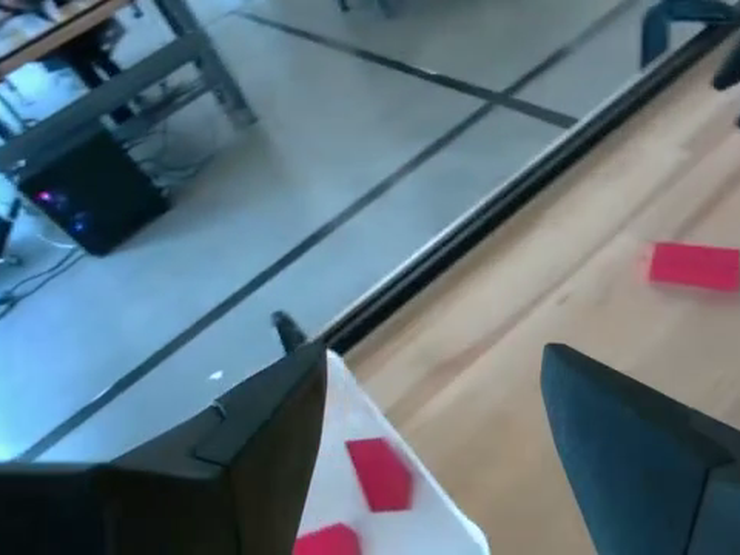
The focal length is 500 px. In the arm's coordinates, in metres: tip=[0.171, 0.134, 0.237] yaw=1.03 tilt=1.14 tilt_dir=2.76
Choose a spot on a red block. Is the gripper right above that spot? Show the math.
Red block: at (384, 477)
Going straight down, the gripper lands: below the picture
Gap right in the picture ≈ -0.099 m
Gap up in the picture ≈ 0.077 m
Picture right, in the arm's axes = (cos(yaw), sin(yaw)) = (cos(1.03), sin(1.03)) = (0.515, 0.857)
Picture up, in the arm's axes = (-sin(yaw), cos(yaw)) = (-0.857, 0.515)
Move = gap right × picture right + gap up × picture up = -0.099 × (0.515, 0.857) + 0.077 × (-0.857, 0.515) = (-0.117, -0.045) m
Target = tip + move = (0.171, 0.134) + (-0.117, -0.045) = (0.054, 0.089) m
Distance to move = √((-0.117)² + (-0.045)²) = 0.125 m
Lined up (within 0.02 m)? 0.125 ≥ 0.02, so no
